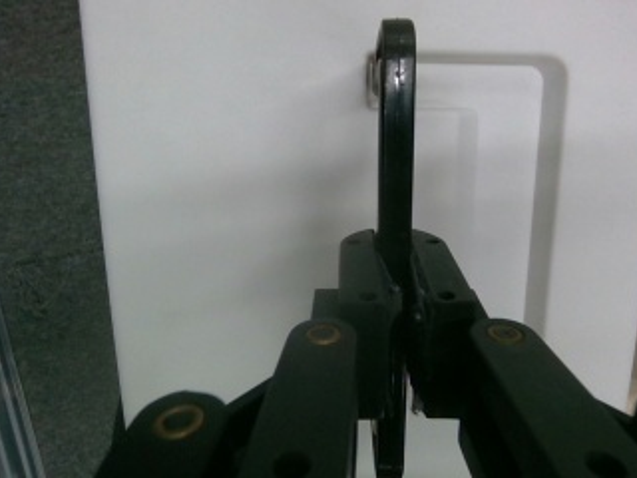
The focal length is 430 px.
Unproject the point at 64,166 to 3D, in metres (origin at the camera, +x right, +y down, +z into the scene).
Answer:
(-0.519, -0.149, 0.913)

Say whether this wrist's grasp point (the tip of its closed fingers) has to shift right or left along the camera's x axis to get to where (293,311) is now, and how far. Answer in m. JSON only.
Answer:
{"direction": "left", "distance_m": 0.029}

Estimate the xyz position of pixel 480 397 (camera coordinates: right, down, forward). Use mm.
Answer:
(27, 26, 70)

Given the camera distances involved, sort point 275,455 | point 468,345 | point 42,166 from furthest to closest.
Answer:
point 42,166 → point 468,345 → point 275,455

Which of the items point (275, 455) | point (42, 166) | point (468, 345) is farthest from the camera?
point (42, 166)

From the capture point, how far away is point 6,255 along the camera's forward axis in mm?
942

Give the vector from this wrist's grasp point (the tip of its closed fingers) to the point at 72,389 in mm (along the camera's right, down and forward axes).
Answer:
(-563, 328, 879)

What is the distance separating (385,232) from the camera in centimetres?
9.3

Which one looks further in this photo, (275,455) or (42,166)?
(42,166)

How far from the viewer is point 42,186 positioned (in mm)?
920

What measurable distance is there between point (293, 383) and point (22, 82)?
106.0 cm

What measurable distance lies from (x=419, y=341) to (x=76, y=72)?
3.293 feet

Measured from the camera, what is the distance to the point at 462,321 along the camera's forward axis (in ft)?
0.252

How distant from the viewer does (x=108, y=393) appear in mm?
994

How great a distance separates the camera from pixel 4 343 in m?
0.961

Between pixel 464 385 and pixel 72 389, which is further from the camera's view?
pixel 72 389

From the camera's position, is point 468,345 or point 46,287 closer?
point 468,345

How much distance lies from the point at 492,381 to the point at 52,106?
3.413ft

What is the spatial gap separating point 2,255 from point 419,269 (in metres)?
1.092

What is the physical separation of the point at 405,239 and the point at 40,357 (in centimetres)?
111.2

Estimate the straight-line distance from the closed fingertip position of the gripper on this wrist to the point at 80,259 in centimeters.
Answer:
98.1

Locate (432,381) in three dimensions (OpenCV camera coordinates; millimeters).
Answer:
(21, 27, 79)

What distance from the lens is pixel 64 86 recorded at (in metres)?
0.886

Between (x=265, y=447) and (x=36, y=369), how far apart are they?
1.142m

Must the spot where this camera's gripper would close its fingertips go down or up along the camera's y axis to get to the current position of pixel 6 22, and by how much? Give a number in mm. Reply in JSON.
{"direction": "up", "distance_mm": 422}

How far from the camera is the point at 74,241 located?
3.073ft

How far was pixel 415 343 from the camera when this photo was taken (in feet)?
0.274
